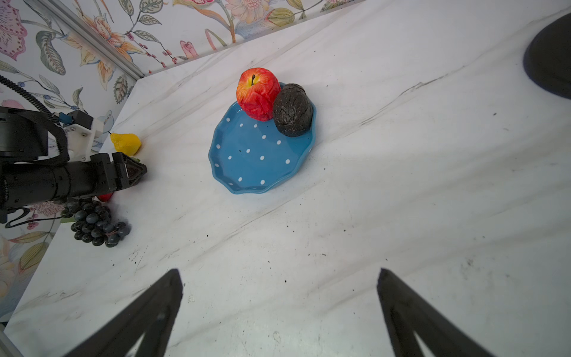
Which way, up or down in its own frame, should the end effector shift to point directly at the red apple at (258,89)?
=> Up
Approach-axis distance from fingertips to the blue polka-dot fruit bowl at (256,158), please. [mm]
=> 238 millimeters
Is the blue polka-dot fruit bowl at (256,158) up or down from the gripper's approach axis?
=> Down
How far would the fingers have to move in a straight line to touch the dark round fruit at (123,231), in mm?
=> 430 millimeters
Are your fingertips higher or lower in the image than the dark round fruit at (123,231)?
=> Lower
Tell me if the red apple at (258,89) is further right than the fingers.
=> No
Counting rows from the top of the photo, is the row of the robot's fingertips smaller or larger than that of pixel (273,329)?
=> Smaller
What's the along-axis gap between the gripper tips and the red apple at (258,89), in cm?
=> 25.2 centimeters
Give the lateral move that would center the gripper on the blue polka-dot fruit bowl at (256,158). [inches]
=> 1.5 inches left
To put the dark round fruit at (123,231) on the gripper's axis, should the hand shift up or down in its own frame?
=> Down
